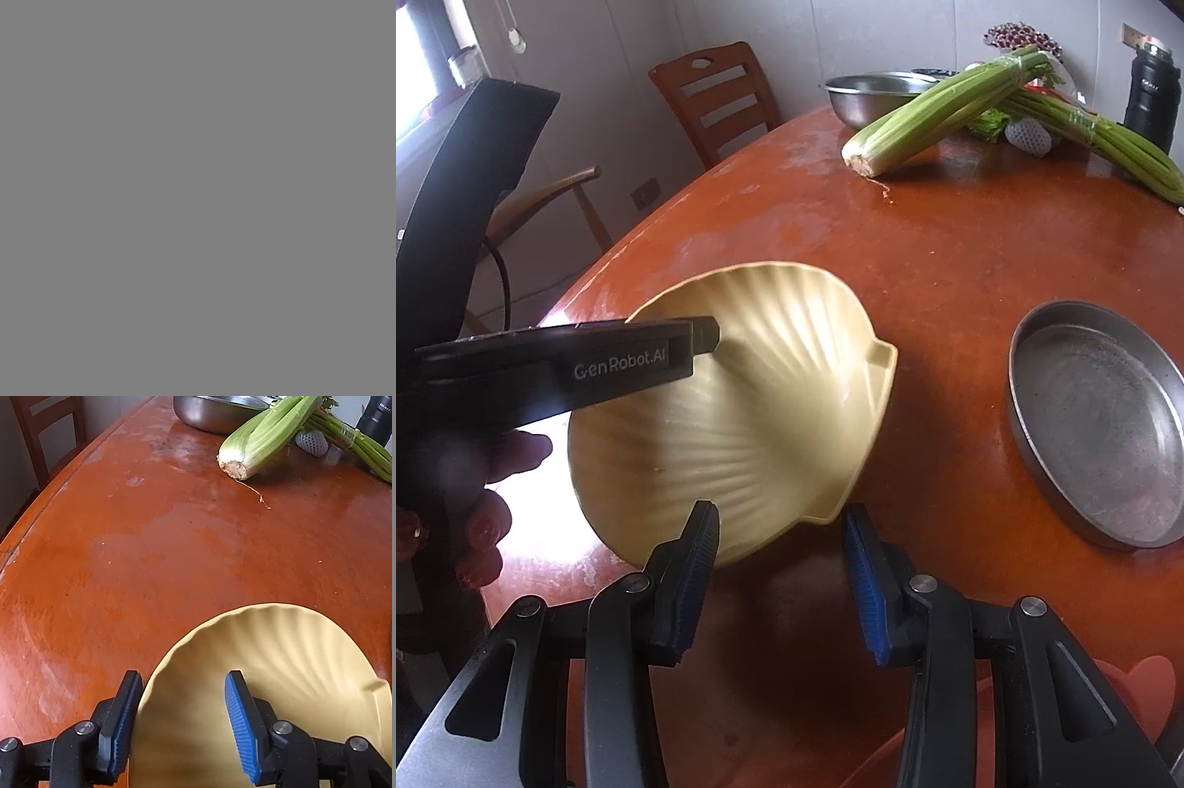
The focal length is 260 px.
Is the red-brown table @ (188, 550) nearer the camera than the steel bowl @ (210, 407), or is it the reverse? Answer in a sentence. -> In this photo, of the red-brown table @ (188, 550) and the steel bowl @ (210, 407), the one closer to the camera is the red-brown table.
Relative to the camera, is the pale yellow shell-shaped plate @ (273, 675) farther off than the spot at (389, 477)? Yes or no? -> No
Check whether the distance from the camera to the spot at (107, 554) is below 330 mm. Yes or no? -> Yes
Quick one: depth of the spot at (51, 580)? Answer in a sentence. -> From the viewpoint of this photo, the spot at (51, 580) is 152 mm away.
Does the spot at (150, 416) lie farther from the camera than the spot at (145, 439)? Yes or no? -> Yes
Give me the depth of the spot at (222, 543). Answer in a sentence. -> The estimated depth of the spot at (222, 543) from the camera is 202 mm.
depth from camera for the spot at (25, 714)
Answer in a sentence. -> Seen from the camera, the spot at (25, 714) lies at a depth of 102 mm.
